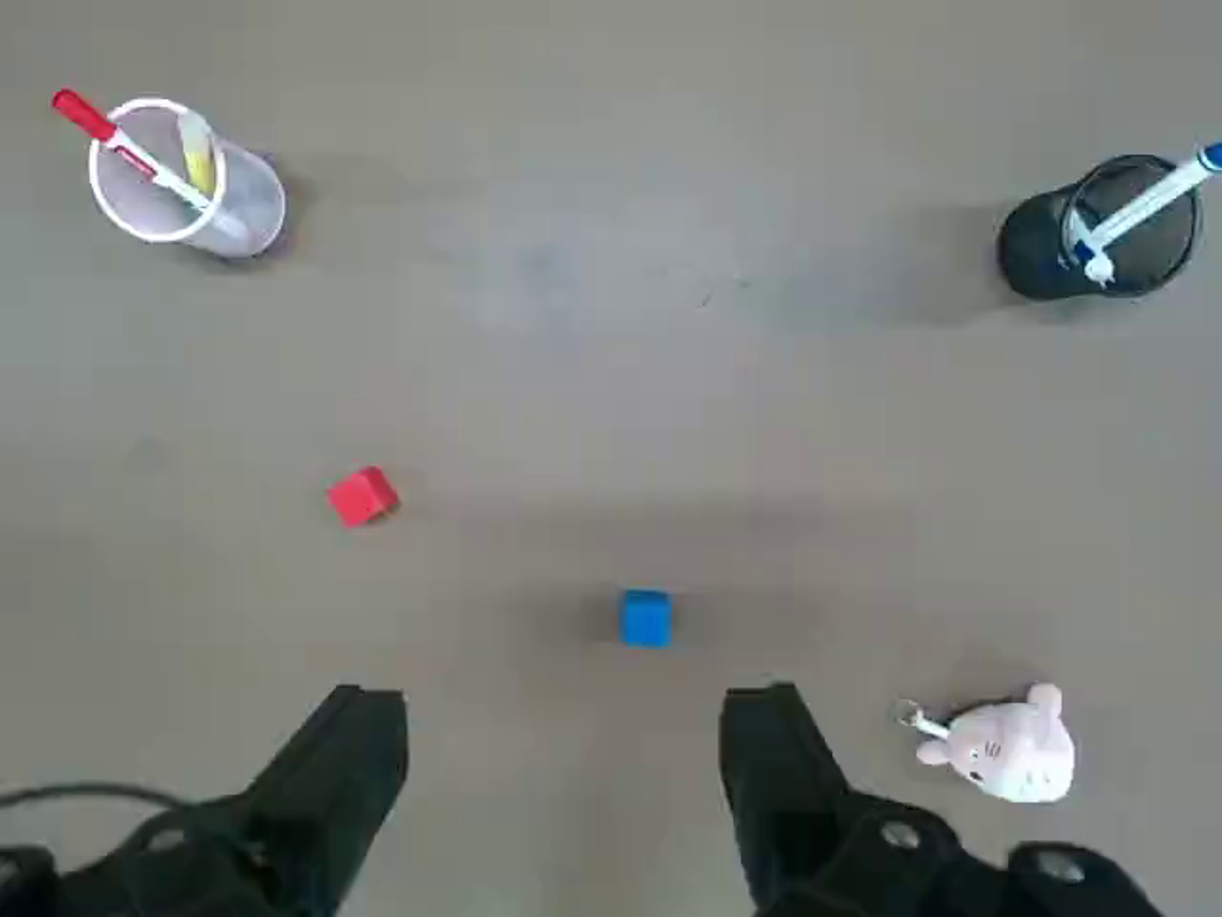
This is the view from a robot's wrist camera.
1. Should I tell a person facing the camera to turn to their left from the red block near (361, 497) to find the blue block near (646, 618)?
yes
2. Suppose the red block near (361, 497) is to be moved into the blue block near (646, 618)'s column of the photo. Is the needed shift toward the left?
no
